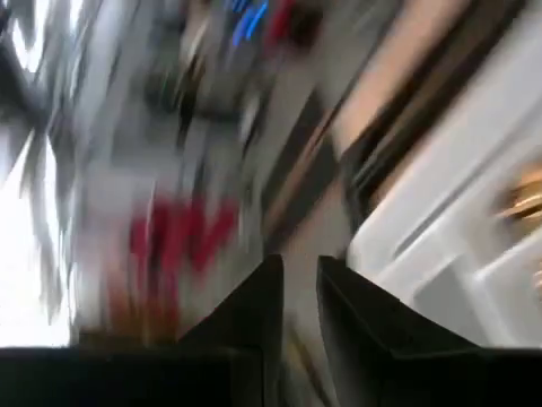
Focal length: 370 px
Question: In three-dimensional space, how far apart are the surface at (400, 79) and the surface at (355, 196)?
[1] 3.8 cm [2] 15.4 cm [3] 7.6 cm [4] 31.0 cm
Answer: [2] 15.4 cm

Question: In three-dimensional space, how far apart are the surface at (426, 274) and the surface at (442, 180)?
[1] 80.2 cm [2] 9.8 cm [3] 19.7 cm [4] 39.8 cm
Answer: [2] 9.8 cm

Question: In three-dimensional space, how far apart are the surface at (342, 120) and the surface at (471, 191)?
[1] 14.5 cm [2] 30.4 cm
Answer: [2] 30.4 cm

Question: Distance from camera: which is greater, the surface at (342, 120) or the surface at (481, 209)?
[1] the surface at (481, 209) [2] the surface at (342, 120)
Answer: [2] the surface at (342, 120)

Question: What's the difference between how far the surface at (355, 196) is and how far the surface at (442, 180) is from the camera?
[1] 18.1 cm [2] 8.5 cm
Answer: [1] 18.1 cm

